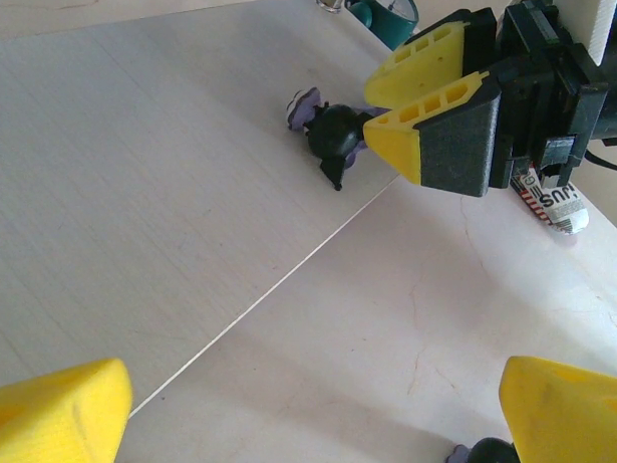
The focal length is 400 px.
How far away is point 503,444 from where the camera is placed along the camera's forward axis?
0.24 m

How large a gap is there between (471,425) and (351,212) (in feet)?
0.60

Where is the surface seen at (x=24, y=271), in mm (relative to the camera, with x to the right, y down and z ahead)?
(-116, 16, 160)

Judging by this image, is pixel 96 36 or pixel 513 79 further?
pixel 96 36

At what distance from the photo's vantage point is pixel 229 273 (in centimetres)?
19.9

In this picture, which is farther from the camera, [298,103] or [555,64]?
[298,103]

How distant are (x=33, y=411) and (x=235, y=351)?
18.3 centimetres

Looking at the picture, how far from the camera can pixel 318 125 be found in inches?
9.97

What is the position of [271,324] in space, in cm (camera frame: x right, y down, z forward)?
(-2.5, 6.2, 26.4)

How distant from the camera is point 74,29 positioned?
0.24 m

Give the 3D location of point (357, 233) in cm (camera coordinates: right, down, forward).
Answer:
(4.3, 0.2, 34.3)

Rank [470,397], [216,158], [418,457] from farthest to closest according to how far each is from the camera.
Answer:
[470,397], [418,457], [216,158]

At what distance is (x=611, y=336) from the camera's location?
0.42m

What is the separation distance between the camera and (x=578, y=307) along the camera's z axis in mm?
425

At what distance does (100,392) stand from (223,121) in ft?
0.66

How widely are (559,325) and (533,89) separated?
12.53 inches

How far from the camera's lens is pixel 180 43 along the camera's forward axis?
0.27 metres

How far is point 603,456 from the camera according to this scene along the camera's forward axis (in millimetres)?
63

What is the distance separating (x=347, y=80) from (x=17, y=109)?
24.0 centimetres

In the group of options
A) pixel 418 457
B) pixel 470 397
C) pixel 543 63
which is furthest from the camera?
pixel 470 397

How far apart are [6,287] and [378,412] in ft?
0.73

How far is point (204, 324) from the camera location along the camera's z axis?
18.1 centimetres

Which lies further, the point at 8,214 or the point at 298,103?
the point at 298,103
